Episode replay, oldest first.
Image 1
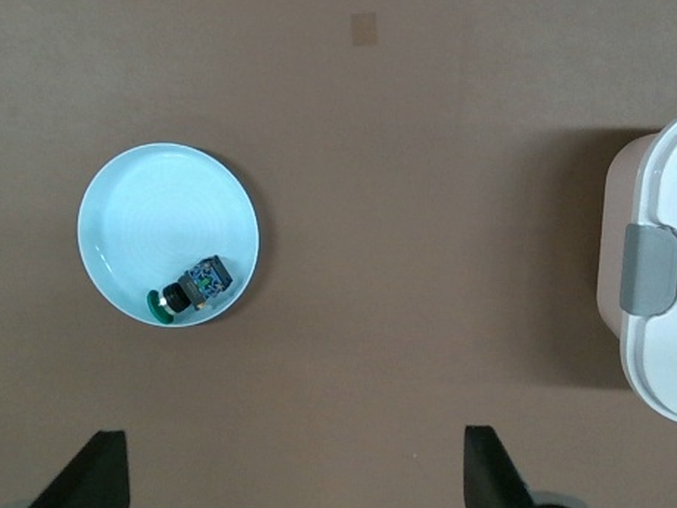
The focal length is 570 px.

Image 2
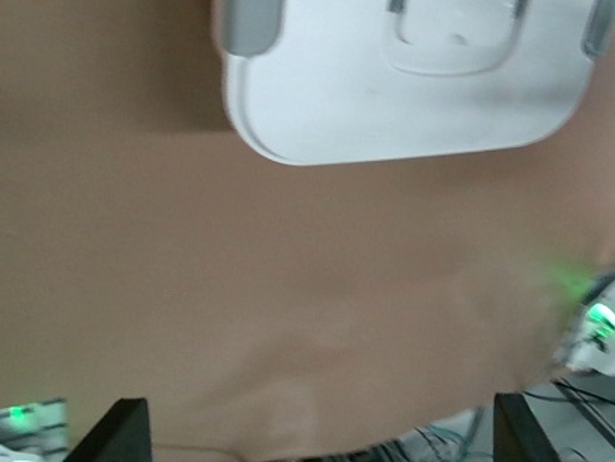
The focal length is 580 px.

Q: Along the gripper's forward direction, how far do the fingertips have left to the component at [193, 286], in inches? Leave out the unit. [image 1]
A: 15.4
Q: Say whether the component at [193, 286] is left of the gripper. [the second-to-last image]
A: yes
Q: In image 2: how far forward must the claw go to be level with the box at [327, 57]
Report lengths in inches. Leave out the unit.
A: 9.6
